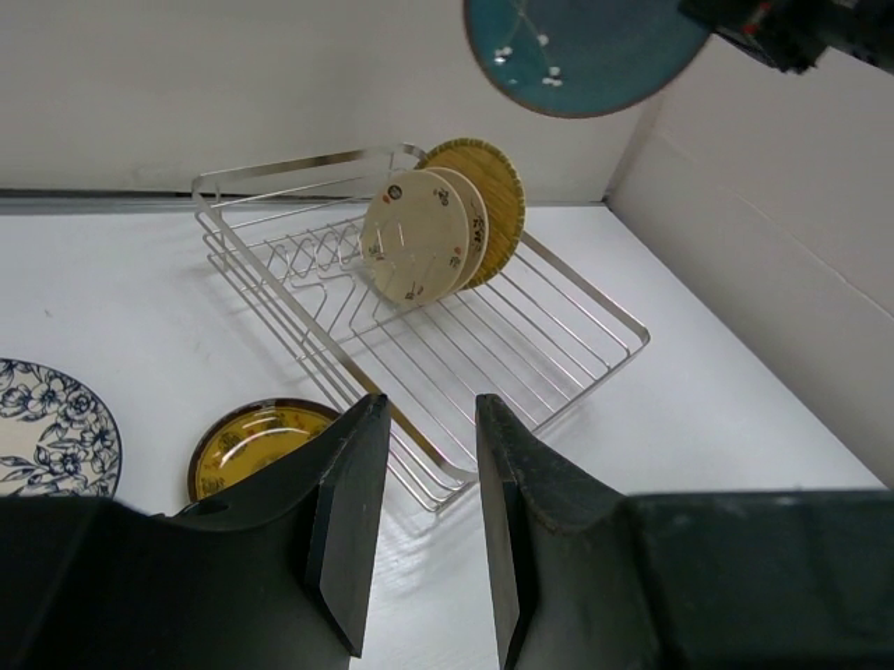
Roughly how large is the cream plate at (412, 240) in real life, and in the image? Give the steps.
Physical size ≈ 15.2 cm
Opposite edges: (401, 304), (431, 172)
Apparent size = sqrt((431 - 401)^2 + (304 - 172)^2) = 135 px
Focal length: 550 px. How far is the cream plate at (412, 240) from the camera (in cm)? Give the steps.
Depth = focal length * physical size / apparent size = 550 * 15.2 / 135 = 61.9 cm
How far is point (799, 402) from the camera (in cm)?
77.4
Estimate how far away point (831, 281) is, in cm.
76.3
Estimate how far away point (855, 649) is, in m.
0.028
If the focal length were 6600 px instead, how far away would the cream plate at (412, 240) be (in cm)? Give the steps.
Depth = focal length * physical size / apparent size = 6600 * 15.2 / 135 = 743.1 cm
